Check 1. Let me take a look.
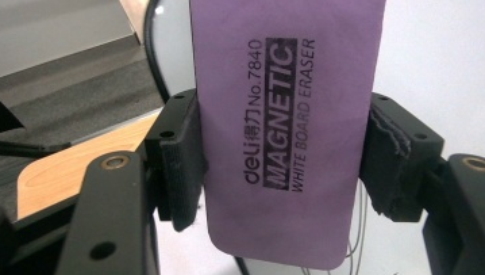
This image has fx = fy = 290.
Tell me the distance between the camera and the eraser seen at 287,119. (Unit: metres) 0.093 meters
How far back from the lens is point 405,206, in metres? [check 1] 0.082 meters
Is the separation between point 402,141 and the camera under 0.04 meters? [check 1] No
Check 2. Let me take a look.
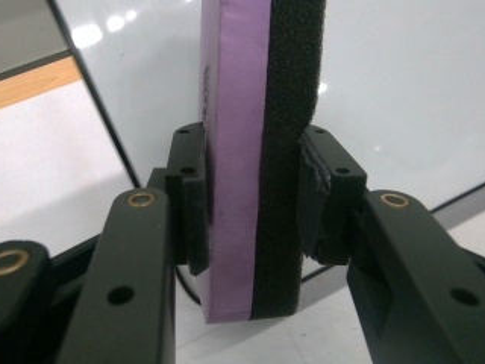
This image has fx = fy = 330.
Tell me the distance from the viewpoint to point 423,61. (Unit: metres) 0.175 meters
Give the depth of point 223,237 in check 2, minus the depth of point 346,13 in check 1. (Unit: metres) 0.024 meters
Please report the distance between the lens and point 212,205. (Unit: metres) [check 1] 0.110 meters
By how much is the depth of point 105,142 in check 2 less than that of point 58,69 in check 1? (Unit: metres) 1.190 meters
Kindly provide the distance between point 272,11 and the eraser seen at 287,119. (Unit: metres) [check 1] 0.032 meters
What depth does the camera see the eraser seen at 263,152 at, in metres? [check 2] 0.100 meters
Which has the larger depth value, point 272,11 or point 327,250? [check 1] Point 327,250
